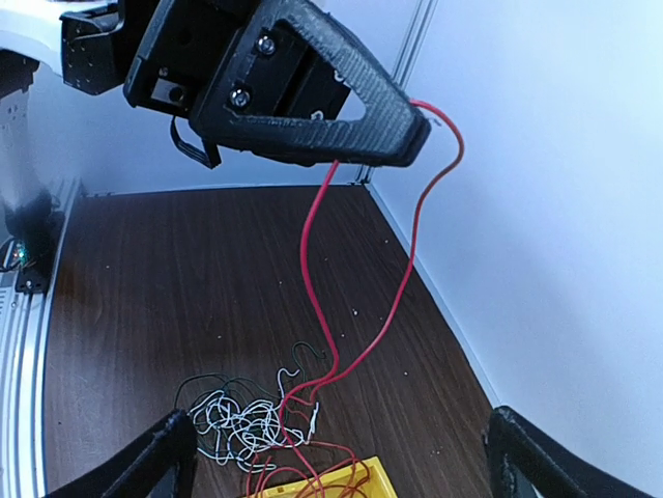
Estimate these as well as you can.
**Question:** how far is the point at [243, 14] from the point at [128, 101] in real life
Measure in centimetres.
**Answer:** Looks like 5.5 centimetres.

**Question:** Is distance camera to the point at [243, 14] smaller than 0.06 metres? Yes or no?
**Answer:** no

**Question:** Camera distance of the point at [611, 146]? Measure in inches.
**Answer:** Close to 13.9 inches.

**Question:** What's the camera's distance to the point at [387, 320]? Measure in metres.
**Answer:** I'd estimate 0.603 metres.

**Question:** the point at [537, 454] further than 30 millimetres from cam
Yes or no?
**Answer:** yes

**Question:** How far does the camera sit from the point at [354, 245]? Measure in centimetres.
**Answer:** It's 73.4 centimetres away.

